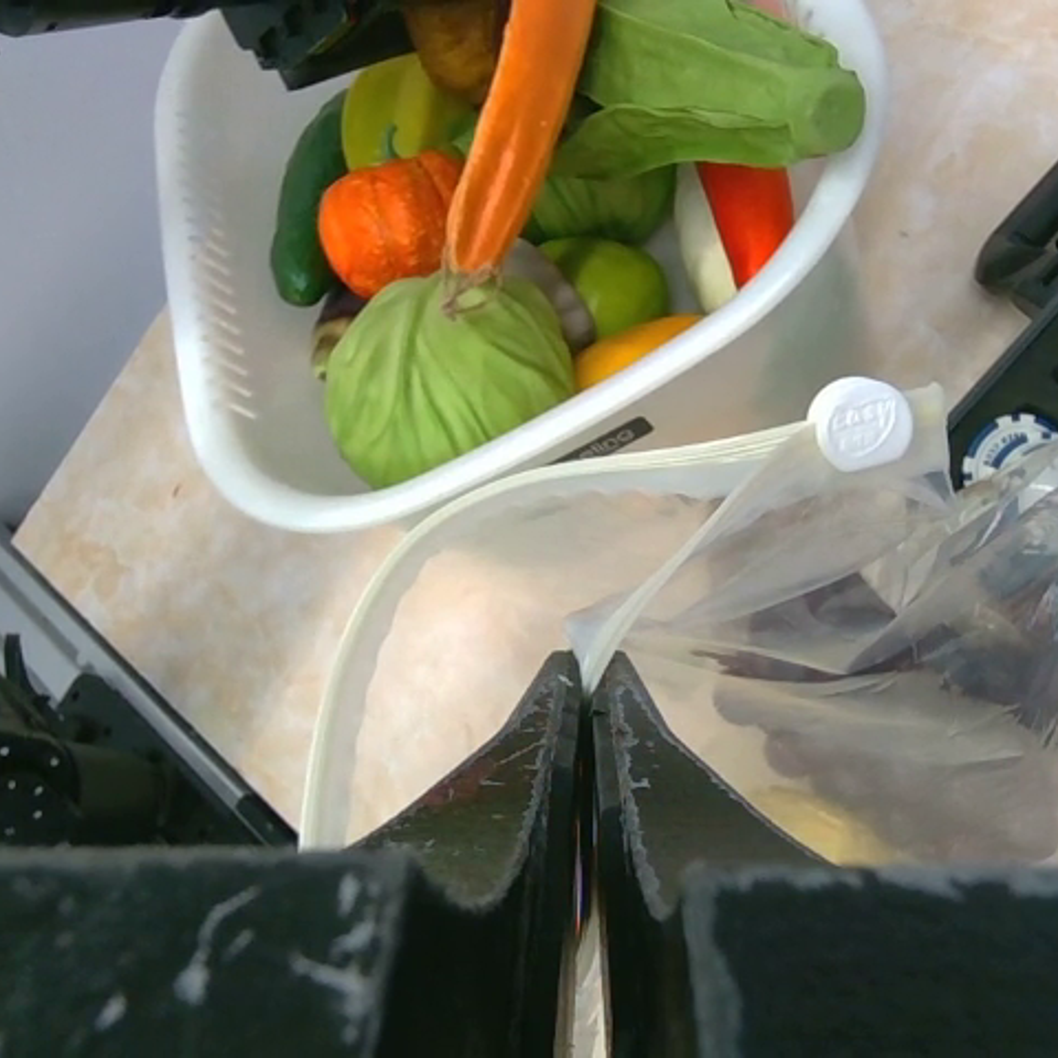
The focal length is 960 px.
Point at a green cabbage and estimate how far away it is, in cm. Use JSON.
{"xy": [455, 369], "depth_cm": 34.1}
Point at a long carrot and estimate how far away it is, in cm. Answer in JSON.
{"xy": [488, 188], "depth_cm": 32.8}
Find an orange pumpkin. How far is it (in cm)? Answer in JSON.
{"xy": [384, 208], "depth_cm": 39.9}
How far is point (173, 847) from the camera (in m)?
0.491
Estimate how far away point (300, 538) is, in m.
0.538
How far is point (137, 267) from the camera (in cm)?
69.7
